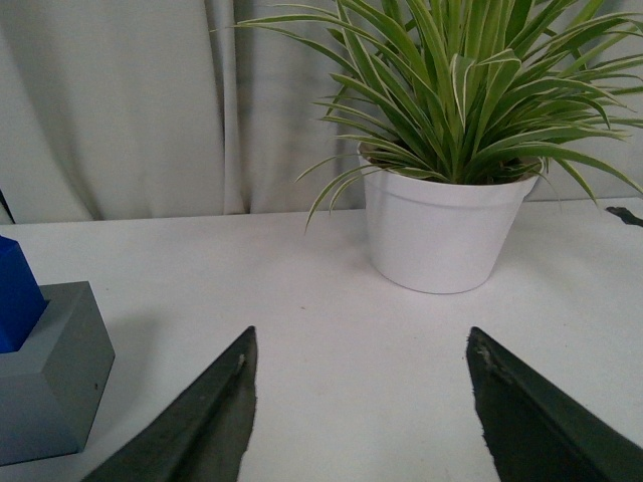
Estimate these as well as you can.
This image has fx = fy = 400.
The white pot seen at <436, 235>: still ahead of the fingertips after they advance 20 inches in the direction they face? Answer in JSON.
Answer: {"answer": false}
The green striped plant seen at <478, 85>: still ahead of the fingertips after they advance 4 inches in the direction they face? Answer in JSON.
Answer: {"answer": true}
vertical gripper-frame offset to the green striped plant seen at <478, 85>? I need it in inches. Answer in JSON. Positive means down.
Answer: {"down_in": -0.8}
